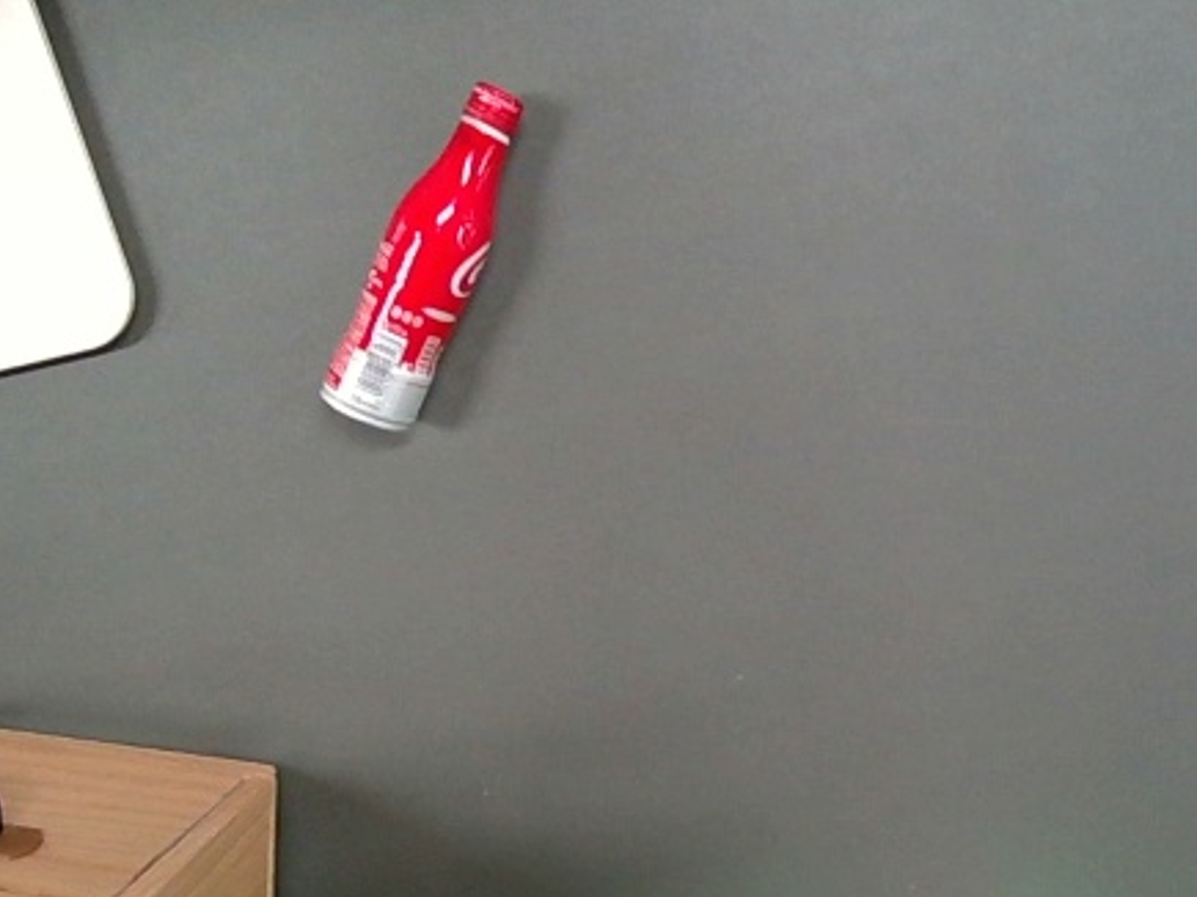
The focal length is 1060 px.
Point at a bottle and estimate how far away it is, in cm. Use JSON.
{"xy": [430, 260], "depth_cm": 55.8}
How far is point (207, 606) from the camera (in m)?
0.649
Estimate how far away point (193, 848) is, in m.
0.574
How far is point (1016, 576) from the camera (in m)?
0.644
